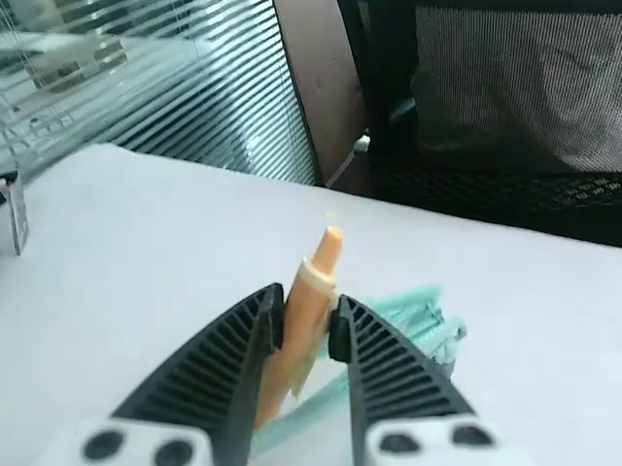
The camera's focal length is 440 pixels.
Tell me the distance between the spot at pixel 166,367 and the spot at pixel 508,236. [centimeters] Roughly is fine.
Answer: 45
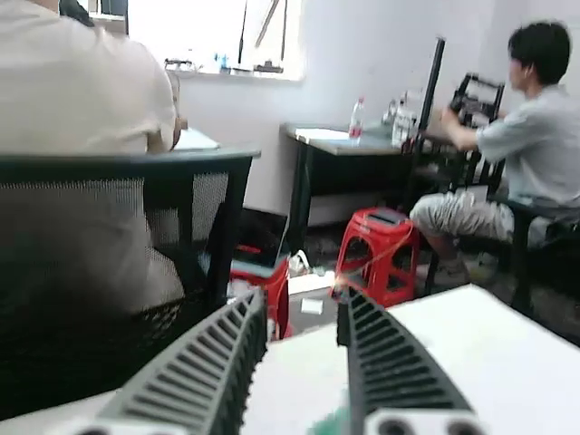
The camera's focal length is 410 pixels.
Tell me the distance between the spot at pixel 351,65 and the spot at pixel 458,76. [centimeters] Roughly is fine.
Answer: 87
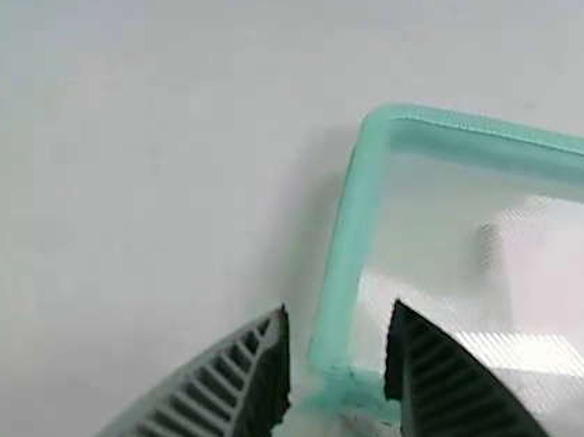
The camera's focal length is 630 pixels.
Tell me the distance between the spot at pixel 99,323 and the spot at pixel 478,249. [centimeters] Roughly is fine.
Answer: 15
